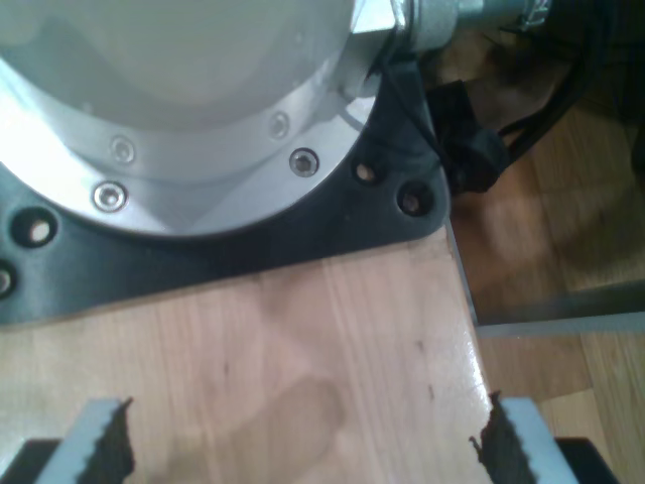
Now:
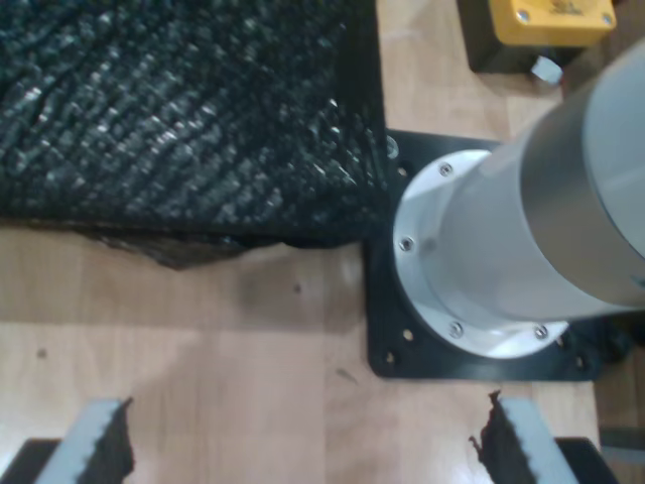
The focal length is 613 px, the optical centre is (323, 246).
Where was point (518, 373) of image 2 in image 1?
[284, 251]
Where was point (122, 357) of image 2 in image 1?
out of view
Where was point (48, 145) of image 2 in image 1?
out of view
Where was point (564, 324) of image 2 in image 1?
[352, 133]
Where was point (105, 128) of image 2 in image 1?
out of view
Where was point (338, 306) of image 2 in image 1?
out of view
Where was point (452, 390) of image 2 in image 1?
[154, 315]
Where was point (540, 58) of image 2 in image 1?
out of view
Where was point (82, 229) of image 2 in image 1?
out of view
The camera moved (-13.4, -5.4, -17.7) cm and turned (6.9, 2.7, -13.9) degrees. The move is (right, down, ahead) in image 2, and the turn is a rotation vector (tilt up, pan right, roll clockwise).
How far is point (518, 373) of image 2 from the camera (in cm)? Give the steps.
Same point in image 1: (284, 251)
Lens distortion: small
Without the rotation = (284, 251) rotated by (-6.9, -2.7, 13.9) degrees = (246, 312)
Disparity in x = 246 - 518 = -272 px
Pixels from centre = 246 - 323 = -77 px
Depth = (focal length * move right - pixels from centre * move ahead) / disparity = (613 * (-13.4) - (-77) * (-17.7)) / (-272) = (-8214.2 - 1362.9) / (-272) = -9577.1 / (-272) = 35.2 cm
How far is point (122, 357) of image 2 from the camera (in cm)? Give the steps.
Same point in image 1: out of view, so can't triangulate
Depth: about 30.8 cm
